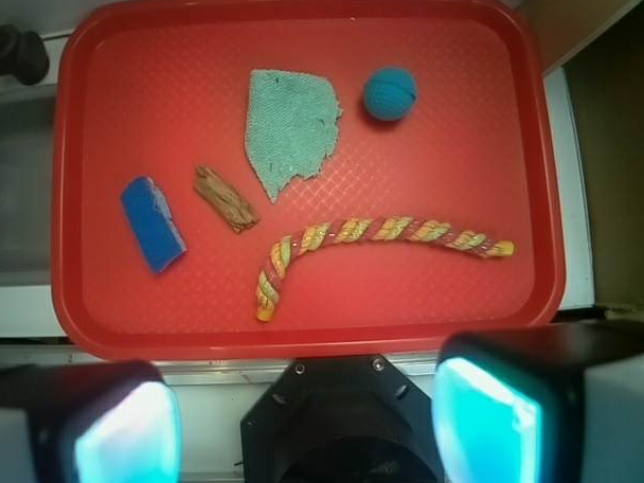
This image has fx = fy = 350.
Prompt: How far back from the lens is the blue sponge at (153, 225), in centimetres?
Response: about 25.2 centimetres

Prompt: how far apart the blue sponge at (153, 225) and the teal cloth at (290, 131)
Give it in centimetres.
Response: about 12.6 centimetres

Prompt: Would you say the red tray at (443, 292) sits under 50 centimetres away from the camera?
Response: yes

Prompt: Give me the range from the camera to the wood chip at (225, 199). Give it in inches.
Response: about 10.3 inches

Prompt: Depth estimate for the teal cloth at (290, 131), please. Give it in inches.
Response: about 10.7 inches

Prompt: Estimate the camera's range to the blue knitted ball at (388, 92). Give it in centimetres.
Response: about 25.6 centimetres

